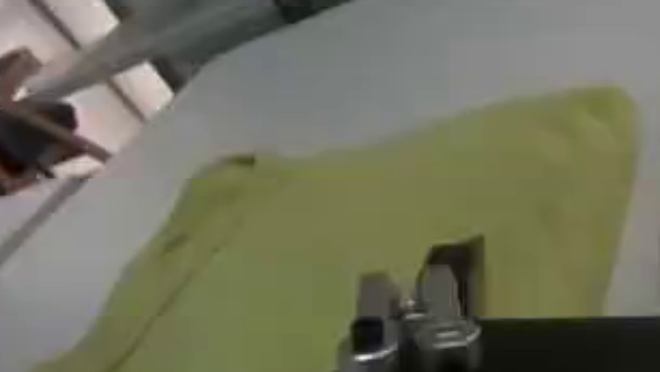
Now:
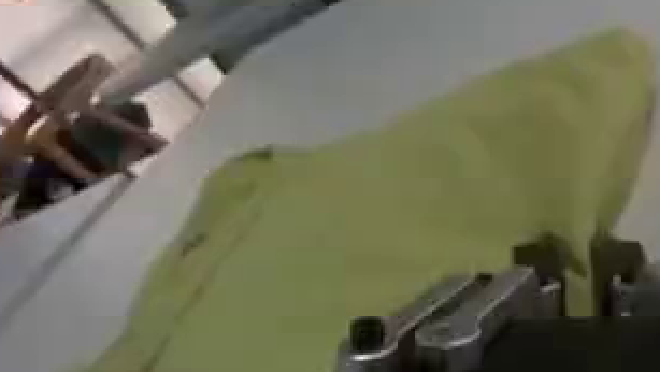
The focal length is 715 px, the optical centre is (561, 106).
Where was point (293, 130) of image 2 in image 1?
[259, 143]
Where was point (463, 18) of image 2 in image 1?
[440, 46]
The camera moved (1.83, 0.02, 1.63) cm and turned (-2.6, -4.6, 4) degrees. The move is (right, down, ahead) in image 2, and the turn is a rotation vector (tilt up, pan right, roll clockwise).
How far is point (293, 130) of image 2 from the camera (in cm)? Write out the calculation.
Match in image 1: (259, 143)
Lens distortion: small
Corrected for the turn = (259, 143) rotated by (2.6, 4.6, -4) degrees = (327, 128)
Disparity in x = 327 − 293 = 34 px
Pixels from centre = 327 − 561 = -234 px
Depth = (focal length × move right − pixels from centre × move ahead) / disparity = (715 × 1.83 − (-234) × 1.63) / 34 = (1308.45 − (-381.42)) / 34 = 1689.87 / 34 = 49.7 cm
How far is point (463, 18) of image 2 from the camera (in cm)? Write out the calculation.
Match in image 1: (440, 46)
Lens distortion: small
Corrected for the turn = (440, 46) rotated by (2.6, 4.6, -4) degrees = (493, 21)
Disparity in x = 493 − 463 = 30 px
Pixels from centre = 493 − 561 = -68 px
Depth = (focal length × move right − pixels from centre × move ahead) / disparity = (715 × 1.83 − (-68) × 1.63) / 30 = (1308.45 − (-110.84)) / 30 = 1419.29 / 30 = 47.3 cm
